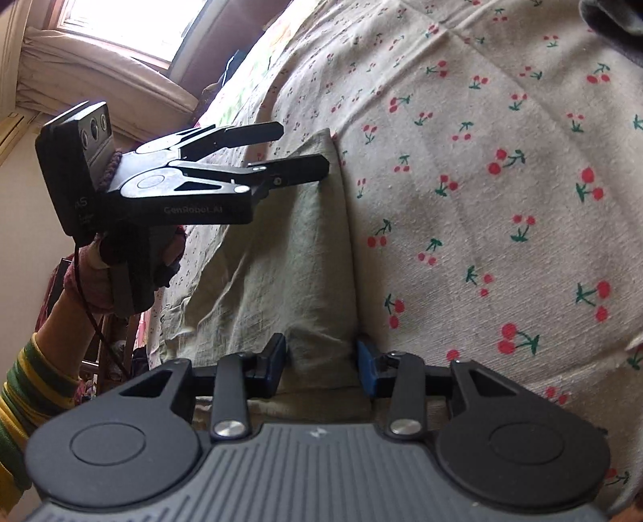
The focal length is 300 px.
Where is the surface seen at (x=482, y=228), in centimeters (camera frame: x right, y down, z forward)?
(6.8, -1.7, 11.0)

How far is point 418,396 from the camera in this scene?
68 millimetres

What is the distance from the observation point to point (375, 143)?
0.172 meters

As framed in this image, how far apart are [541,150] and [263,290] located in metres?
0.191

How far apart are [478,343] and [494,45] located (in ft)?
0.510

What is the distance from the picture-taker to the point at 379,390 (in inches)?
3.64

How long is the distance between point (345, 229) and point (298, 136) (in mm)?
164

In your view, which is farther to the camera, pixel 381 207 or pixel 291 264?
pixel 291 264

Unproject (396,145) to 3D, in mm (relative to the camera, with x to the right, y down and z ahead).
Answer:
(45, -71, 158)

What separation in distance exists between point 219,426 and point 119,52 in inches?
103.45

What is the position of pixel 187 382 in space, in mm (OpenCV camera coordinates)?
(-37, 32, 75)

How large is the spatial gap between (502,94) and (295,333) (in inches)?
6.05

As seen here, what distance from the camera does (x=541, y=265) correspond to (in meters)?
0.088

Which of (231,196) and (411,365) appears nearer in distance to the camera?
(411,365)

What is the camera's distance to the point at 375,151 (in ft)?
0.560

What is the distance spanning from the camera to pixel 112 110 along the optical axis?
5.876ft

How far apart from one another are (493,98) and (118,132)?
2.815 metres

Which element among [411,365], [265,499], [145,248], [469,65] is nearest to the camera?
[265,499]

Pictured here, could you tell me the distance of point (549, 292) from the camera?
0.274 feet

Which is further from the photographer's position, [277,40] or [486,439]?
[277,40]

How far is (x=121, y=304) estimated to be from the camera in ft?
0.668

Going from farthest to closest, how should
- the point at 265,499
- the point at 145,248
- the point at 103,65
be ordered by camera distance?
the point at 103,65, the point at 145,248, the point at 265,499

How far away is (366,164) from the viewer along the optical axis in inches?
6.85
